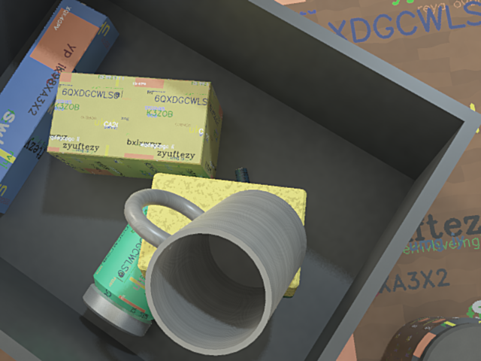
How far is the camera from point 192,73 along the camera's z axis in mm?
562

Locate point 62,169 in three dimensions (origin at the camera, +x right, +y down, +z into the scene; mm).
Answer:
(-157, -10, 556)

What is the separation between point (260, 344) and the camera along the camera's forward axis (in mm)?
509

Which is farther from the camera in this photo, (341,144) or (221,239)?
(341,144)

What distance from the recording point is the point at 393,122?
43.0cm

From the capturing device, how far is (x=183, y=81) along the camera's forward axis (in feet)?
1.579

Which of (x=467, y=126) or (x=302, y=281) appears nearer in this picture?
(x=467, y=126)

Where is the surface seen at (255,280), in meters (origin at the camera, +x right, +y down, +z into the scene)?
(0.010, 0.064, 0.409)

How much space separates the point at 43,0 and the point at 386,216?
35.9 cm

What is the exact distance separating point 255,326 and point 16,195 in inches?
12.27

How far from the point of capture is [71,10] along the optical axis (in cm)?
54.5

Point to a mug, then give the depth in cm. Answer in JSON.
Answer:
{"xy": [216, 271], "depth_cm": 40.7}

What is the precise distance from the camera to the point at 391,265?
1.142 feet

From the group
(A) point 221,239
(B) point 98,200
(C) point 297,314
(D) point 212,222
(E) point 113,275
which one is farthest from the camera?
(B) point 98,200

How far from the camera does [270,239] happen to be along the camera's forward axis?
33.2cm

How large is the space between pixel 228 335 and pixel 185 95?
20.8cm

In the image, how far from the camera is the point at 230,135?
1.794ft

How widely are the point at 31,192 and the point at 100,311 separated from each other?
0.476 feet
